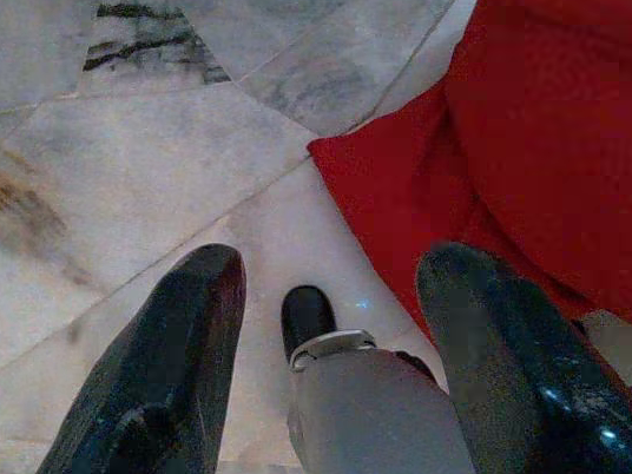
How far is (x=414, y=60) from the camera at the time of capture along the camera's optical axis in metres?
0.66

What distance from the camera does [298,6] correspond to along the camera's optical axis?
0.66 metres

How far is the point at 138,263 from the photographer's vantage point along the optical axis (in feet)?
2.06

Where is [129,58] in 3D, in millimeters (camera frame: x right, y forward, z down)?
(-254, 640, -243)

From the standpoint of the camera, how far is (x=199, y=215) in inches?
25.03

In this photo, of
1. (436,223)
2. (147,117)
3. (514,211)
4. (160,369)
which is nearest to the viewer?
(160,369)

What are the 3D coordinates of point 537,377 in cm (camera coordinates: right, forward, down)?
(2.8, 6.2, 1.8)

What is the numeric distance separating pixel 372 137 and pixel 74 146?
0.40 meters

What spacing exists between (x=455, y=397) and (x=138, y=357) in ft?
0.19

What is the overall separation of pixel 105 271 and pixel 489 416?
0.63 m

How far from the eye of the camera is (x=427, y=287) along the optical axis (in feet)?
0.34

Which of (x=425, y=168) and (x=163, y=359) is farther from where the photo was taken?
(x=425, y=168)

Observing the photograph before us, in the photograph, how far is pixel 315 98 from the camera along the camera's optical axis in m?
0.65

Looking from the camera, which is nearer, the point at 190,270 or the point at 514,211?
the point at 190,270

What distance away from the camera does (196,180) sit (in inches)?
25.10

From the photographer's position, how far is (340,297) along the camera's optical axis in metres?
0.64

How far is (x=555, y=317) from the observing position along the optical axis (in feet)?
0.23

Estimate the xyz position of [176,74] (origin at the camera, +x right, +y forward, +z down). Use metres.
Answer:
(-0.189, 0.642, -0.220)

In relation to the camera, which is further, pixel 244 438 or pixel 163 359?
pixel 244 438

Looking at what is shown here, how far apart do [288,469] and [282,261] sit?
10.59 inches

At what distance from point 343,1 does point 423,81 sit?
0.16m

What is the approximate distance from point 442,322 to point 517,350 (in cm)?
3.1

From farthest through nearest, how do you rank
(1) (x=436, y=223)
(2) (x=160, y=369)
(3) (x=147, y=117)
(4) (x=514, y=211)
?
(3) (x=147, y=117), (1) (x=436, y=223), (4) (x=514, y=211), (2) (x=160, y=369)
